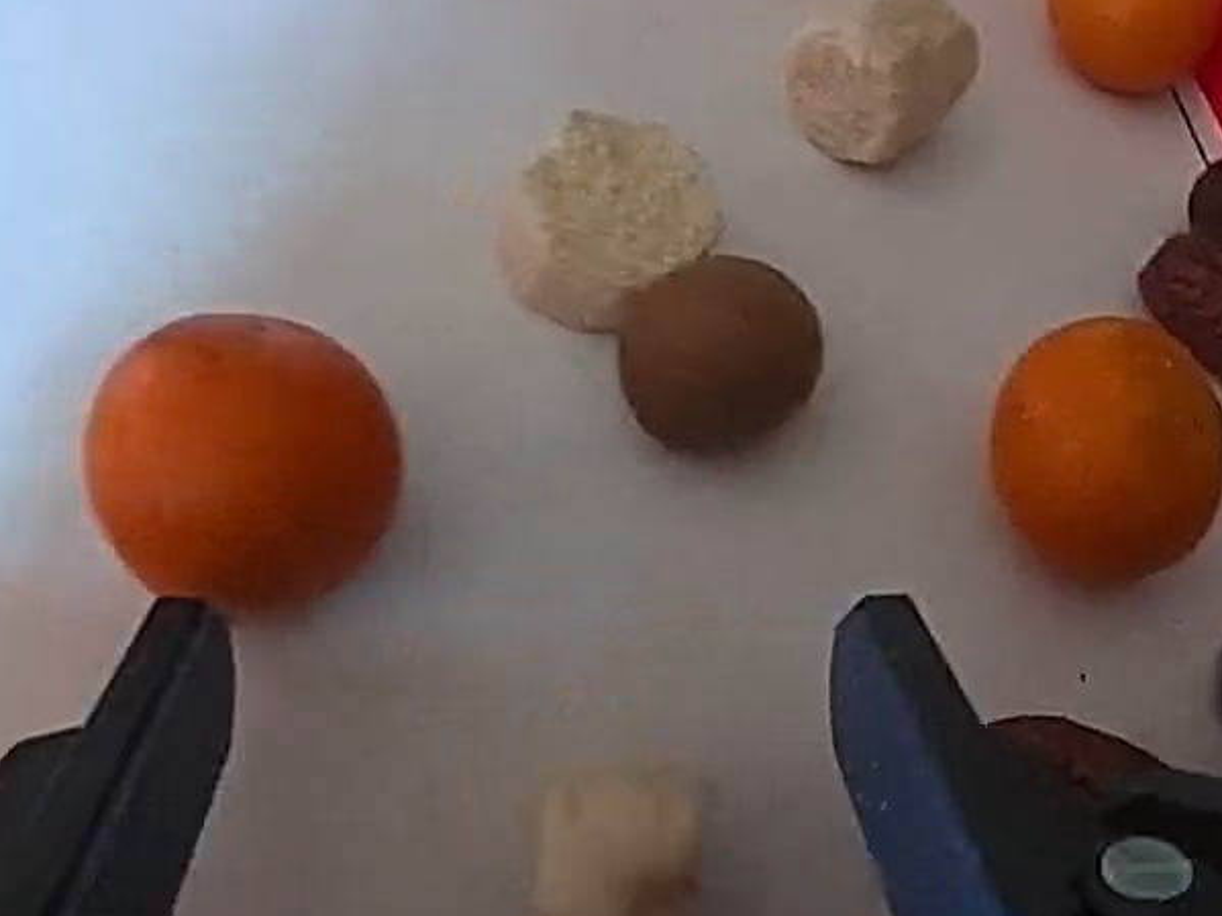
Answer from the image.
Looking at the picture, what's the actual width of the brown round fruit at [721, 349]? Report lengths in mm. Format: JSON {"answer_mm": 25}
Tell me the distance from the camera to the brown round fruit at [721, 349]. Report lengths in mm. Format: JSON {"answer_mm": 145}
